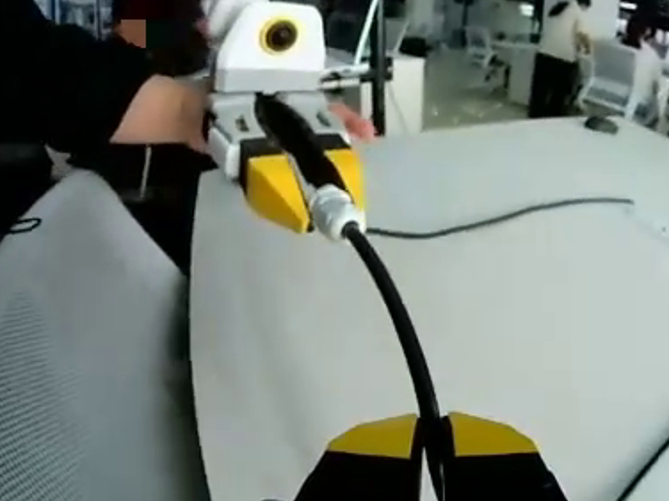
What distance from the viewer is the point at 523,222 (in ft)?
1.435

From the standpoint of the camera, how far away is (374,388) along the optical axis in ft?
0.898

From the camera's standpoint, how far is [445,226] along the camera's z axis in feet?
1.476

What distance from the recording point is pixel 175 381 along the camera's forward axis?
323 millimetres

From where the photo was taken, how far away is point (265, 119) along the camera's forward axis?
24.6 centimetres

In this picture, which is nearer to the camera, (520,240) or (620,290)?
(620,290)

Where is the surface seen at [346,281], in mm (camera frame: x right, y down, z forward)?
(11, 32, 383)

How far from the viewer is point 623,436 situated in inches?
7.46

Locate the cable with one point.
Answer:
(399, 318)

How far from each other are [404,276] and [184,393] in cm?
24.8

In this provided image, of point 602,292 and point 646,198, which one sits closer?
point 602,292

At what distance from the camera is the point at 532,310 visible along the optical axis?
1.027ft

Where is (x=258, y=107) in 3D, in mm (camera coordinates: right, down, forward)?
(-56, -97, 247)

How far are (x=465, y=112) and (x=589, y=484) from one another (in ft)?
13.019

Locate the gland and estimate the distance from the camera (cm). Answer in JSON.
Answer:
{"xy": [338, 215], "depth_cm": 16.8}

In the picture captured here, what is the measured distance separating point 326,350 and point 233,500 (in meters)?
0.147

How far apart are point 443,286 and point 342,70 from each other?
0.491 metres

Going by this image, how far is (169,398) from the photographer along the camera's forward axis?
302mm

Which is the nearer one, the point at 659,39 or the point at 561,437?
the point at 561,437
